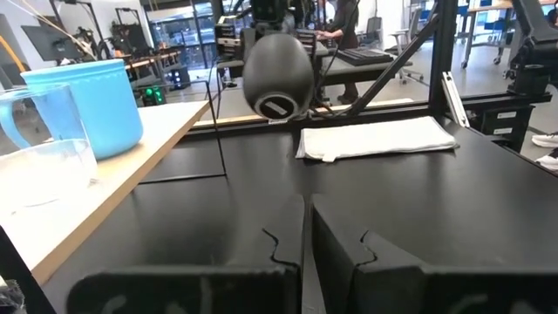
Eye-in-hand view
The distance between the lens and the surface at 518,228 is 33.9 cm.
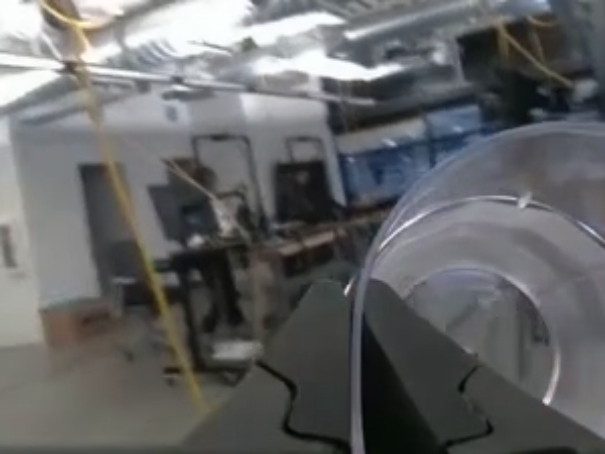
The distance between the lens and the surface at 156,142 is 599.1 cm.
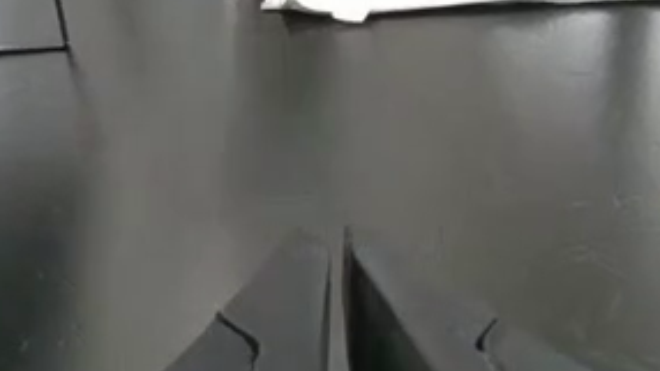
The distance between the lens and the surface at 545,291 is 32.6 cm.
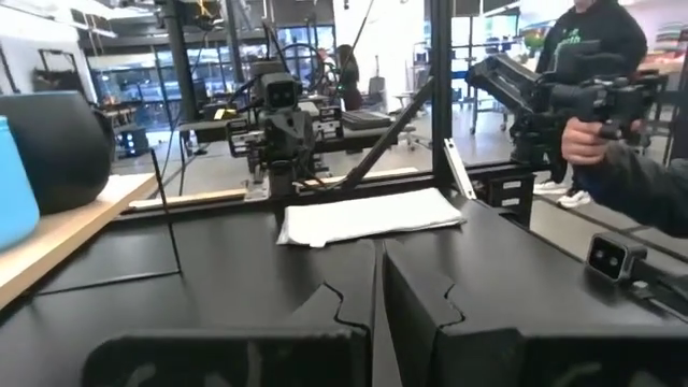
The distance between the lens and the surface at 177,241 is 61.3 cm.
